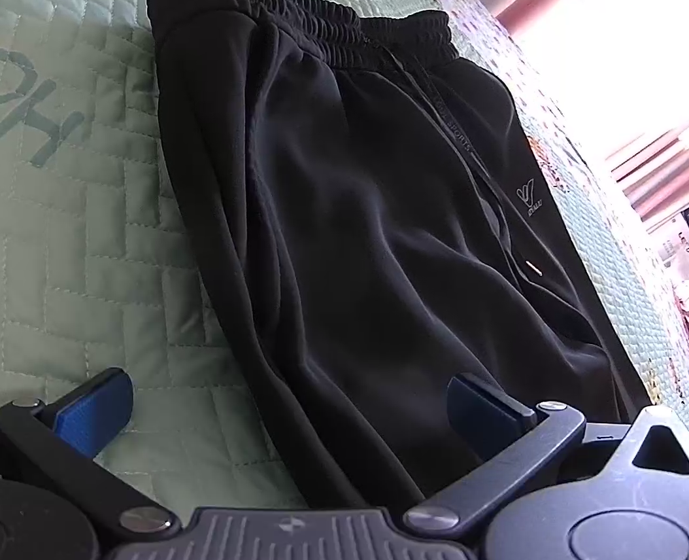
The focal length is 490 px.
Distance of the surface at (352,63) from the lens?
Roughly 27.5 cm.

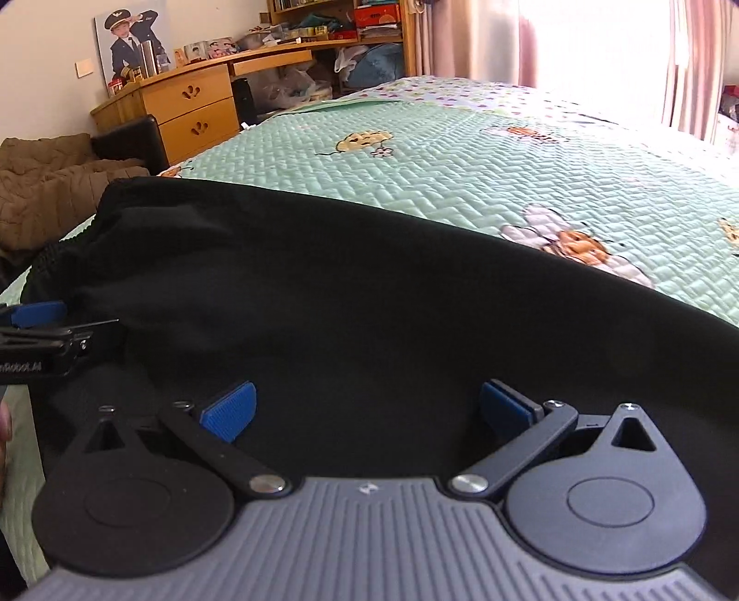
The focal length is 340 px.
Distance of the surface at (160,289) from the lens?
Roughly 23.1 cm.

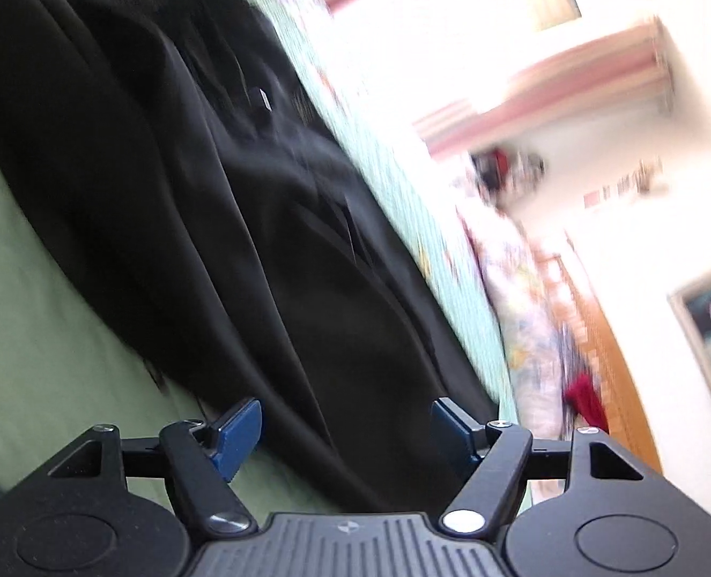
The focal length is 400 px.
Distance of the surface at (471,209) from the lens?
Roughly 191.3 cm.

